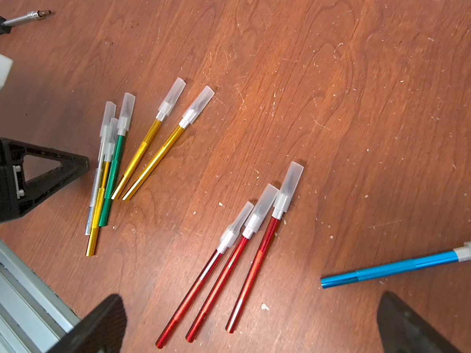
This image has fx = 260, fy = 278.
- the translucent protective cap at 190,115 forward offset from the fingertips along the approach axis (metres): 0.196
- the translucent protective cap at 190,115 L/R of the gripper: left
